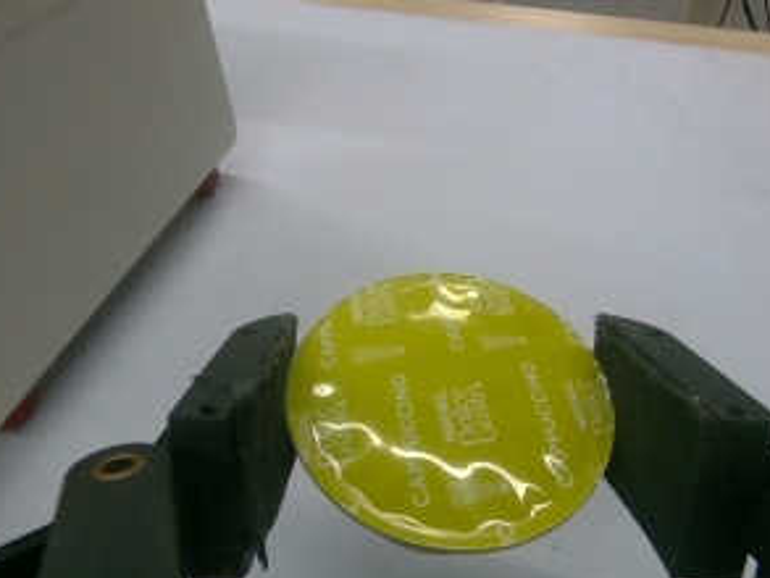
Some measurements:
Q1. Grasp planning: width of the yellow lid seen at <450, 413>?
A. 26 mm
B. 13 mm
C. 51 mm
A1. C.

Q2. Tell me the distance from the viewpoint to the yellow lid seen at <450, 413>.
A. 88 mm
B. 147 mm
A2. A.

